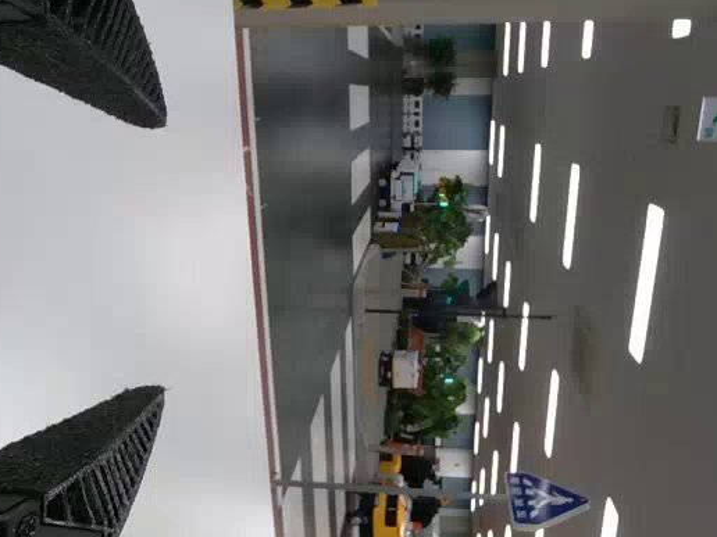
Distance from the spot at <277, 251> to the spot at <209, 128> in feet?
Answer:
Approx. 10.5 ft.
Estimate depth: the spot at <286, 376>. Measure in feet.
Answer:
Approx. 13.3 ft.
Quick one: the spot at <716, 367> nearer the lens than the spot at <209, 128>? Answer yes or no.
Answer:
No.
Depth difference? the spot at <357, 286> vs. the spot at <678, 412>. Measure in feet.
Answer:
Approx. 11.1 ft.
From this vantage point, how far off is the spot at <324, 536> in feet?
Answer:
Approx. 18.1 ft.
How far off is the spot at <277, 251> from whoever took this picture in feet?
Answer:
Approx. 12.2 ft.
